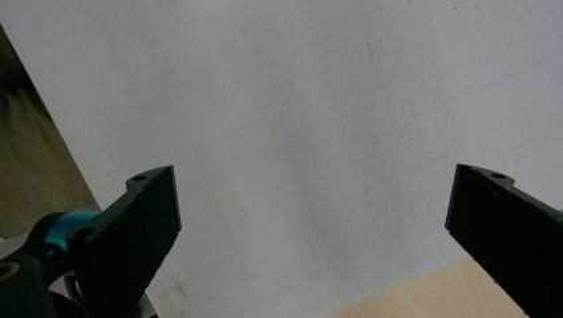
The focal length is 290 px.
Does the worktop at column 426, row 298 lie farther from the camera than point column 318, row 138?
yes
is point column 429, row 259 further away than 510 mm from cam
no
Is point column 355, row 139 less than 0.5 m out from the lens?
yes
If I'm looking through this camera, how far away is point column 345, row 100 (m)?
approximately 0.215 m
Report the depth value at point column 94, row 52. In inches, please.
approximately 8.3 in
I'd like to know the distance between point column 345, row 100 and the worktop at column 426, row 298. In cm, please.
approximately 19.1 cm
